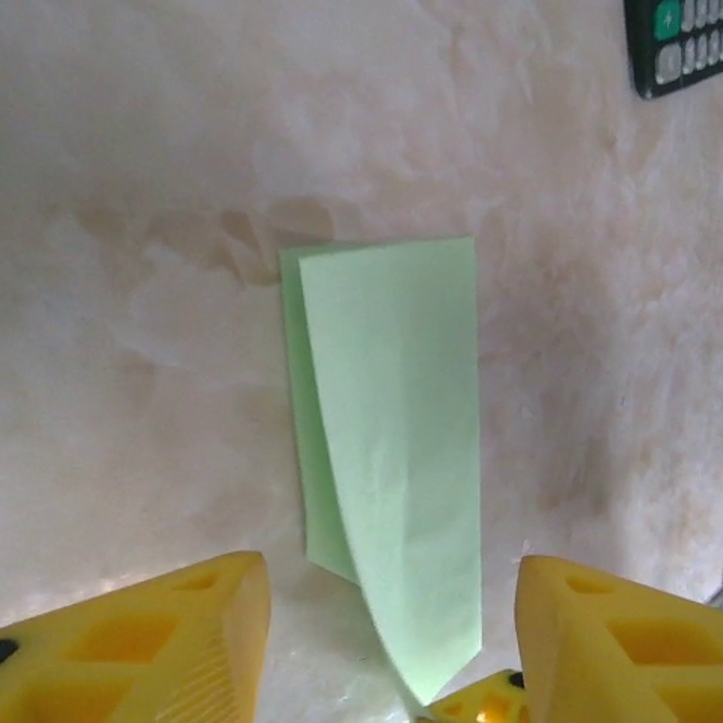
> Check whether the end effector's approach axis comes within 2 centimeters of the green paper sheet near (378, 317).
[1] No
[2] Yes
[2]
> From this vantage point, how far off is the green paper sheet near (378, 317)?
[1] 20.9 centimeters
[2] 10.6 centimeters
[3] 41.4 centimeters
[1]
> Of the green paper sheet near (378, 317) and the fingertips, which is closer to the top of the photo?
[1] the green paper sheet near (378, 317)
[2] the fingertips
[1]
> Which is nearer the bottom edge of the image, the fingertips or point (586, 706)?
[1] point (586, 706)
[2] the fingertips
[1]
